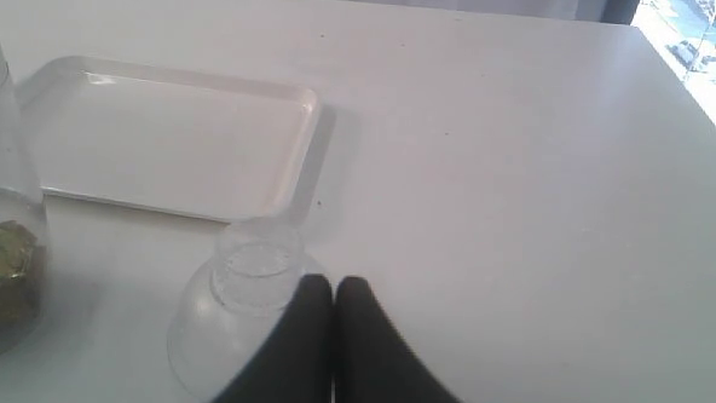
sideways move needed to align with the tray near x=131, y=136?
left: 6 inches

What's the along-axis gap between the gripper tips and the tray near x=131, y=136?
14 inches

